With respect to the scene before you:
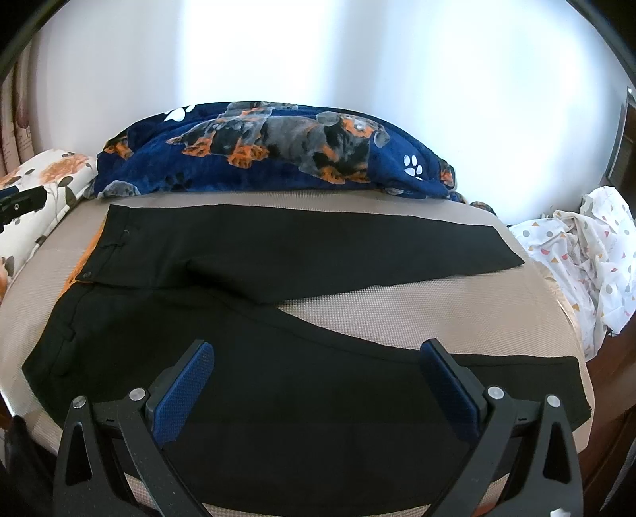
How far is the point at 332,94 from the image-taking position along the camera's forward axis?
0.457m

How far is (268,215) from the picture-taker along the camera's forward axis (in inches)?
14.74

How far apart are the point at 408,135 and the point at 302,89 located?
0.268 metres

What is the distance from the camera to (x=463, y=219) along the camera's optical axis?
1.609ft

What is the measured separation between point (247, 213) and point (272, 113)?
23.4cm

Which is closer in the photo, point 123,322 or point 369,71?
point 123,322

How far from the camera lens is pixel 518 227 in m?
0.647

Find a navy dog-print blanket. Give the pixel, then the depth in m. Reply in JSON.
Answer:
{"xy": [278, 151], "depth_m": 0.403}

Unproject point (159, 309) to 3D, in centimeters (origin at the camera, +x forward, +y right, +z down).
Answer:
(22.9, -17.5, 4.5)

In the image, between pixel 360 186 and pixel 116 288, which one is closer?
pixel 116 288

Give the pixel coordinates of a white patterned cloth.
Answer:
(588, 259)

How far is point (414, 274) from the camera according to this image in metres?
0.334

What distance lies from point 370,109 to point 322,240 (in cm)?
38.2

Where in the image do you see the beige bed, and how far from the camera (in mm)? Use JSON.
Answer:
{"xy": [417, 314], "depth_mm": 293}

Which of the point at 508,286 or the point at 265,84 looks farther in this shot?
the point at 265,84

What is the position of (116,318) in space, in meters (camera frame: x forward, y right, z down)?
(0.202, -0.226, 0.056)

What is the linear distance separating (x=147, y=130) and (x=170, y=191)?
20.1 cm

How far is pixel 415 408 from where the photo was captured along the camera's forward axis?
0.198 m

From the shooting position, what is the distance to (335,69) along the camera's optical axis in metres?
0.413

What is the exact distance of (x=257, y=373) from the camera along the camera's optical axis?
208mm
